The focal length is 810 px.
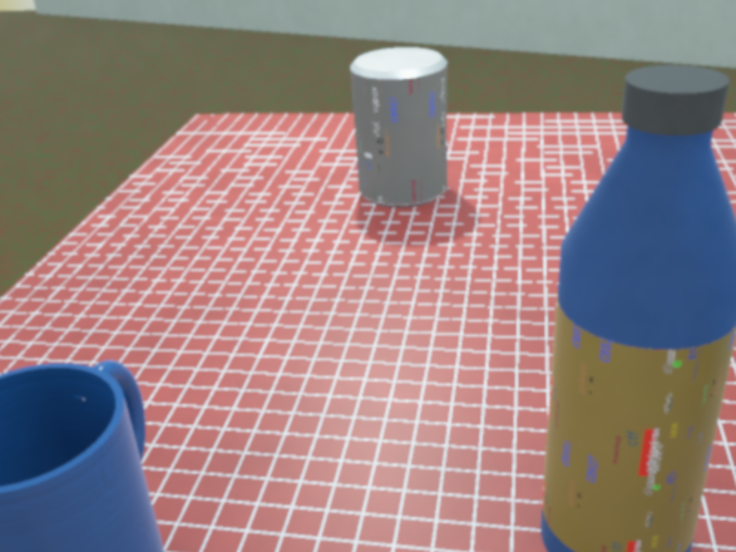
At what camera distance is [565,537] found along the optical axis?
327 mm

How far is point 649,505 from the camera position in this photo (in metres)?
0.300

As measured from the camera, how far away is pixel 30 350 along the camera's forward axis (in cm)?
50.4

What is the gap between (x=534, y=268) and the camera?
0.558m

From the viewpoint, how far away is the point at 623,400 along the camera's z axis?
280 mm

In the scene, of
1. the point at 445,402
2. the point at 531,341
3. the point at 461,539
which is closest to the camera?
the point at 461,539

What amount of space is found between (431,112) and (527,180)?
4.61 inches

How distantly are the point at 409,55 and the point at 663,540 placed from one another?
43.2 centimetres

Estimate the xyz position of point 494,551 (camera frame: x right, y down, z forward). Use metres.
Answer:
(0.054, 0.118, 0.347)

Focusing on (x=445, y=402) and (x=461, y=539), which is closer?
(x=461, y=539)

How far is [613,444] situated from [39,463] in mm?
231

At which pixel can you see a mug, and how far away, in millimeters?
[58, 525], 272 millimeters

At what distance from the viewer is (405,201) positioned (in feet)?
2.126

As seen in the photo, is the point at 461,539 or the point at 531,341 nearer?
the point at 461,539

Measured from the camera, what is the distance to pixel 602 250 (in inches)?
10.46

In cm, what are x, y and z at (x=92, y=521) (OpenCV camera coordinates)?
(-9.6, 8.5, 28.0)

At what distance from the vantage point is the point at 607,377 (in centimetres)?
27.9

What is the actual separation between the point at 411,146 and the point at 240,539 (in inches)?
13.97

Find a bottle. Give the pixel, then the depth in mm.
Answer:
[643, 341], 266 mm

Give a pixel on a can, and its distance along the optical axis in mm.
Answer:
[400,127], 618 mm
